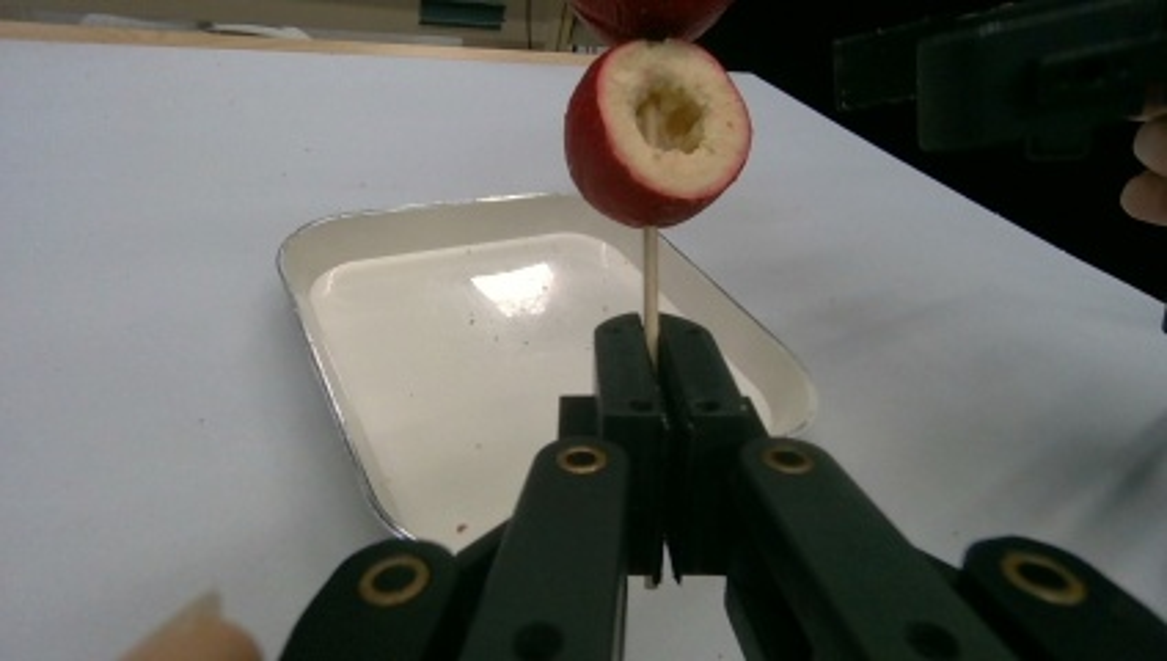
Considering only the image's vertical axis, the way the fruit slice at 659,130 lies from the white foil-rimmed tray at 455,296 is up.
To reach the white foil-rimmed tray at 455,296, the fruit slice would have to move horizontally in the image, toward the left.
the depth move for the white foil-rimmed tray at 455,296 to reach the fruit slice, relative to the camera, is closer
